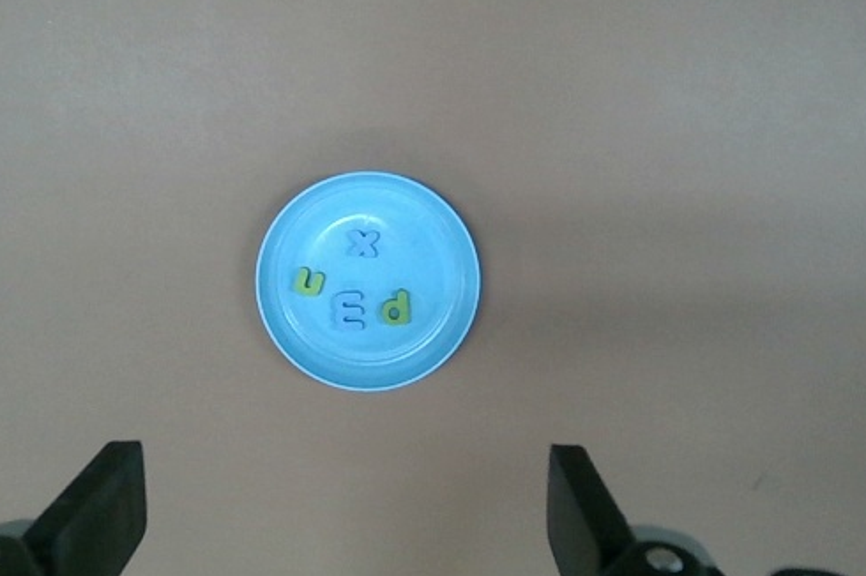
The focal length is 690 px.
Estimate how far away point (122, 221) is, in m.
0.624
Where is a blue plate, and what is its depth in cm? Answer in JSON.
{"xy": [370, 278], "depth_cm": 63.0}
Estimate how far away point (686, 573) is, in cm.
10.1
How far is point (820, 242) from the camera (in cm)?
64.0
